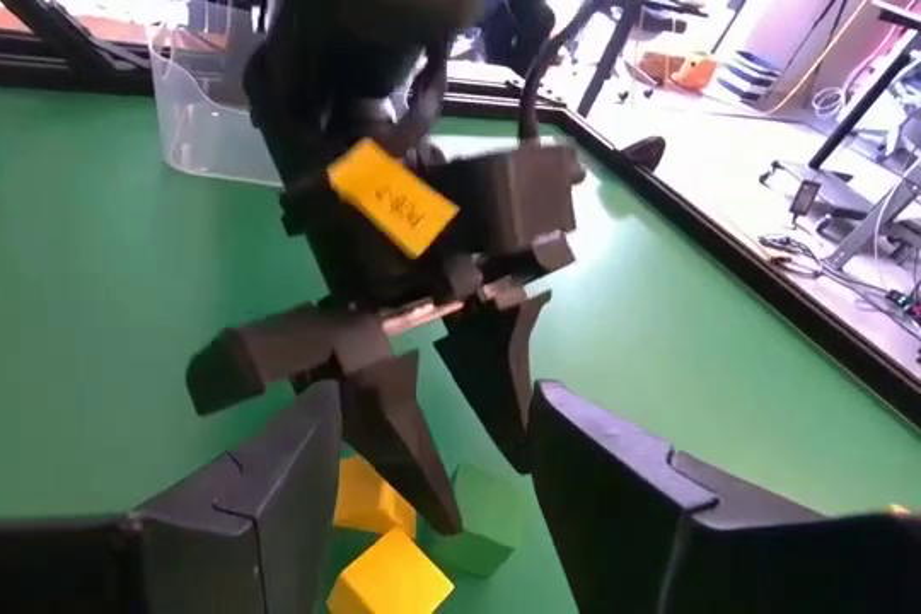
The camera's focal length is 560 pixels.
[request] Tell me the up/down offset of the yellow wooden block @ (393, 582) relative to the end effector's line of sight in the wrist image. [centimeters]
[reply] down 9.8
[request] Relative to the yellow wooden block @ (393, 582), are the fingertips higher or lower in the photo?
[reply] higher
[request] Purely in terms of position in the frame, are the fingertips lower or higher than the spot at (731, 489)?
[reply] higher
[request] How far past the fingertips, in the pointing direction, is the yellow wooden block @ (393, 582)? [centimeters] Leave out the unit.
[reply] 4.8
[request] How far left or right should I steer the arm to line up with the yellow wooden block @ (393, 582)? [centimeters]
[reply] left 0.8
